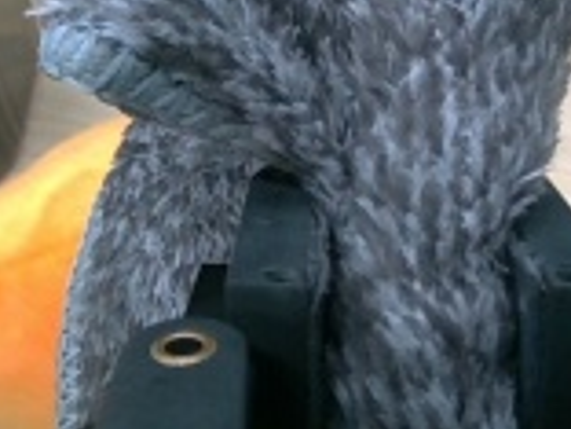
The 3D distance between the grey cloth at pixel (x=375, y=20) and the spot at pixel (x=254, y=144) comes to 0.8 in.
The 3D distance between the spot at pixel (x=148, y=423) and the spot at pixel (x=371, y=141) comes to 1.5 in.
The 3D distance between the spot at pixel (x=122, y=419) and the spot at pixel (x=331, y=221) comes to 1.3 in.
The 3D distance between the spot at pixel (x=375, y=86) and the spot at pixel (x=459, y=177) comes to 0.5 in.
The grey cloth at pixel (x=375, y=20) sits 3.4 in from the camera.
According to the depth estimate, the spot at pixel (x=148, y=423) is 2.5 in from the camera.
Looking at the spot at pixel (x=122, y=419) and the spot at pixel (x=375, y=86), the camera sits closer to the spot at pixel (x=122, y=419).
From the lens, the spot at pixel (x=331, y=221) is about 3.5 in away.
